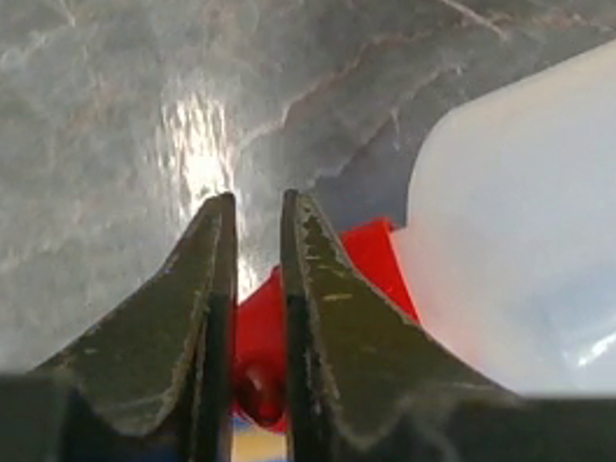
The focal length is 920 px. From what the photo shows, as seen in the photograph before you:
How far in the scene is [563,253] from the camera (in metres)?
0.139

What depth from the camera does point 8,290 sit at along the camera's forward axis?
0.286 m

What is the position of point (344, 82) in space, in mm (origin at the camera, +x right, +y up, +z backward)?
(11, 44, -269)

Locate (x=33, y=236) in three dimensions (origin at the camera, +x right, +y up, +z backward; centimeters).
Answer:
(-8.5, -0.1, -28.2)

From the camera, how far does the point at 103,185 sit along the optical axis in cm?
27.8

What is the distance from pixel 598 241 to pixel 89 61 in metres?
0.179

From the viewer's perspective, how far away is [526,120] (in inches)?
5.69

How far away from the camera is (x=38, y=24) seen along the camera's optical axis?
0.268 metres

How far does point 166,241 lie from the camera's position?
0.281 metres

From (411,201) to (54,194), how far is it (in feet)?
0.521

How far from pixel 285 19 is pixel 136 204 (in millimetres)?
72

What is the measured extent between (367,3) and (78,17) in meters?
0.087

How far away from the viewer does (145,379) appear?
0.079m

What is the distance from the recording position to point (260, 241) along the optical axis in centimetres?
12.0

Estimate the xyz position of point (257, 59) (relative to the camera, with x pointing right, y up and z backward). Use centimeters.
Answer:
(-1.5, 5.1, -26.9)

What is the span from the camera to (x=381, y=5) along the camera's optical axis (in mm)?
264
